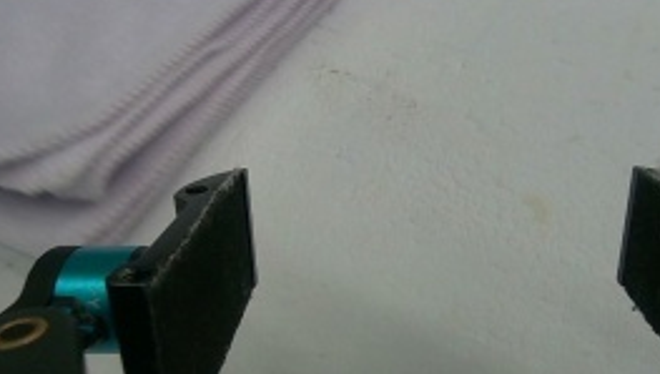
the spot at (312,69) z distance from camera	8.4 inches
the spot at (553,181) depth	6.5 inches
the spot at (284,179) to the spot at (412,96) straight line	2.2 inches
